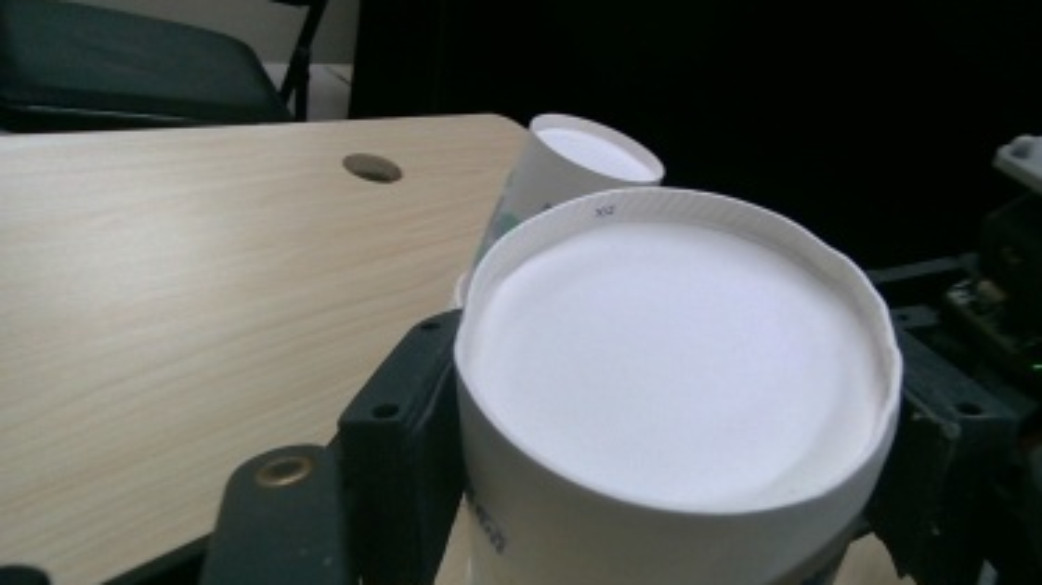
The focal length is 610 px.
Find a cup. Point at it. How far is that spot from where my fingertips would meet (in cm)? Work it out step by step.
Where the fingertips would meet: pixel (642, 352), depth ≈ 11.4 cm
Cup: pixel (678, 363), depth ≈ 8.2 cm
Ahead = object depth - fingertip depth = 8.2 - 11.4 = -3.2 cm
Right of the fingertips ≈ 0.2 cm
Down from the fingertips ≈ -0.1 cm
Total distance = √(ahead² + right² + down²) = √((-3.2)² + 0.2² + (-0.1)²) = 3.2 cm
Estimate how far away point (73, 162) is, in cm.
38.4
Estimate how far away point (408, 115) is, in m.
1.594
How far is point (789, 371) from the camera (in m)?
0.081
